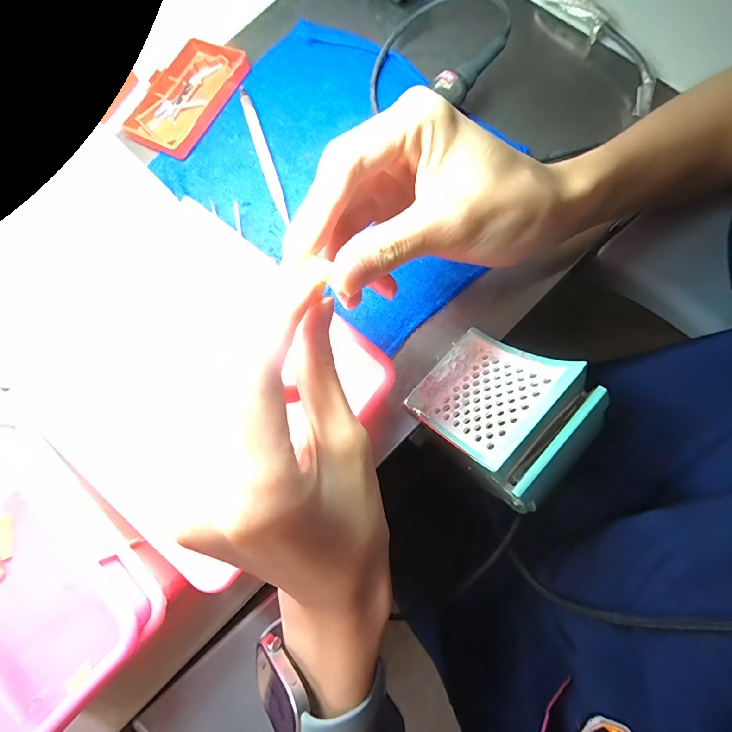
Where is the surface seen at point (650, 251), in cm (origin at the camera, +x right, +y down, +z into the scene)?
(21.4, -8.6, 27.0)

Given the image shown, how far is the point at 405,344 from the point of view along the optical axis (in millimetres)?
266

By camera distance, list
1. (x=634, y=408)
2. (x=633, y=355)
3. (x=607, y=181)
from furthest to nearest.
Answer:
(x=633, y=355) → (x=634, y=408) → (x=607, y=181)

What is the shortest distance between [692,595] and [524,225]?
198 millimetres

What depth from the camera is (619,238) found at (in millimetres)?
267

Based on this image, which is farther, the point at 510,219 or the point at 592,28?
the point at 592,28

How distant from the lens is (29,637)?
222 mm

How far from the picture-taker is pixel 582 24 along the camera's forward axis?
1.004 feet

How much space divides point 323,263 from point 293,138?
0.712 feet

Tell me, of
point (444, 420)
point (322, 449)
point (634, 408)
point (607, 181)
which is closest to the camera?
point (322, 449)

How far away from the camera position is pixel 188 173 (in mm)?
296

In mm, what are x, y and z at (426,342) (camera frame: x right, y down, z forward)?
(45, -18, 264)

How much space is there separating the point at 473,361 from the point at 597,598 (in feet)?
0.535

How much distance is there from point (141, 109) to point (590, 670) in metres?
0.519

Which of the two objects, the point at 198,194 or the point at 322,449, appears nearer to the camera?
the point at 322,449

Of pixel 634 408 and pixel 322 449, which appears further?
pixel 634 408

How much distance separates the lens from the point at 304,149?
29.6 cm

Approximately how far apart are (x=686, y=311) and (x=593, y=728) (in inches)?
11.01

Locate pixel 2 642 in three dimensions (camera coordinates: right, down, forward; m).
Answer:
(-0.223, 0.170, 0.220)

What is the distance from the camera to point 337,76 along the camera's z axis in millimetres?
308

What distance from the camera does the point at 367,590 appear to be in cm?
15.6

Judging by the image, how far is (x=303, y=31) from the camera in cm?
31.1

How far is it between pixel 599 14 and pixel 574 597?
17.43 inches
